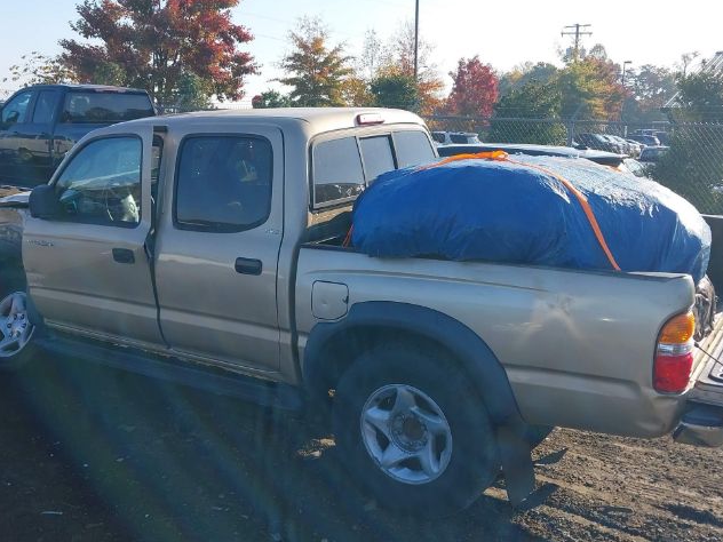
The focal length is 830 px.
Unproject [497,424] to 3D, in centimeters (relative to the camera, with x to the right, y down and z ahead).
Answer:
(64, 72, 387)

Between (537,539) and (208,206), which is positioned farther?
(208,206)

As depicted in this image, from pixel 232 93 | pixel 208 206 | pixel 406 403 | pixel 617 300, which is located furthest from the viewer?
pixel 232 93

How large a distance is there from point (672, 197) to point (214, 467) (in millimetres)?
2932

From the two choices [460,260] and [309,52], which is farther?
[309,52]

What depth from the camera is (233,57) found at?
951 inches

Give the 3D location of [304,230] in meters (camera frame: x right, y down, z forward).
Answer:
(-0.31, -0.22, 4.47)

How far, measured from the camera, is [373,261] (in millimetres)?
4130

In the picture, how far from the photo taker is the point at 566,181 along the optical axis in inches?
155

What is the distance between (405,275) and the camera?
4.02 meters

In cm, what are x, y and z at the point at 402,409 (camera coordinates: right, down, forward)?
(20, 69, 410)

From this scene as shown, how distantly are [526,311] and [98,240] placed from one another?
2965 millimetres

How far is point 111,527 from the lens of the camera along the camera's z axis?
4.04 meters

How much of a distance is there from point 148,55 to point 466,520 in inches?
836

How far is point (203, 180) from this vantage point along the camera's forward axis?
4.94 m

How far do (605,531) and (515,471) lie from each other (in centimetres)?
61

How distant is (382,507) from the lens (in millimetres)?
4211

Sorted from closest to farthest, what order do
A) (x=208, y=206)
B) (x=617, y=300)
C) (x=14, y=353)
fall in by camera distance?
(x=617, y=300) → (x=208, y=206) → (x=14, y=353)

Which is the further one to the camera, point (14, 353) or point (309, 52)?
point (309, 52)

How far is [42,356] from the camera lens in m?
6.62

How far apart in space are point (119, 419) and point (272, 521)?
181 cm

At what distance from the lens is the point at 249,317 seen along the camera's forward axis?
15.2 feet

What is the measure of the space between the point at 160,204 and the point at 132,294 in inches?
24.6
